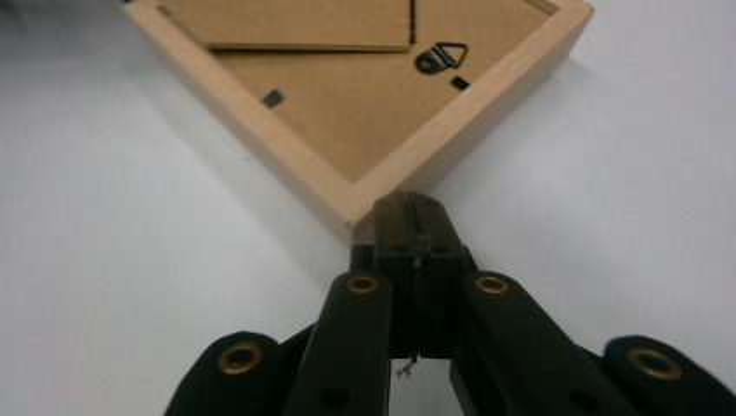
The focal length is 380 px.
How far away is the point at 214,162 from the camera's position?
14.1cm

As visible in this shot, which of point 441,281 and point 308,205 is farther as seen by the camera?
point 308,205

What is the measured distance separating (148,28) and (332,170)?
0.084 m

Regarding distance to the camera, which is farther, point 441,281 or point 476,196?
point 476,196

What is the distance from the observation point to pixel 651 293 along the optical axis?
119 millimetres

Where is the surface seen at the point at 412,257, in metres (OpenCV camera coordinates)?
(0.009, 0.009, 0.073)

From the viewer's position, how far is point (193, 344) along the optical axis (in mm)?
114

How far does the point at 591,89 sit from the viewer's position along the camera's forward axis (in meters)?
0.155

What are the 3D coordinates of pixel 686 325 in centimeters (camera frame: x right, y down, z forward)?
(9.8, 3.6, 11.4)

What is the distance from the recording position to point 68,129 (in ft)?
0.484

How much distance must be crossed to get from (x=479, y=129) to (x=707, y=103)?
0.107m

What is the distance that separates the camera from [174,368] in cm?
11.1

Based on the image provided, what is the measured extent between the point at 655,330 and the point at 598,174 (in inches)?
2.17

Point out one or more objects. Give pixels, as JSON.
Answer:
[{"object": "metal triangular hanger", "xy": [441, 58]}, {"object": "easel stand panel", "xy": [295, 21]}]

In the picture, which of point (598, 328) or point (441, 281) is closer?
point (441, 281)

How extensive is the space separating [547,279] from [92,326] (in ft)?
0.475

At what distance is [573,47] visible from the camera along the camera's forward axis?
0.158 meters

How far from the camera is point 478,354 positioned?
0.065m
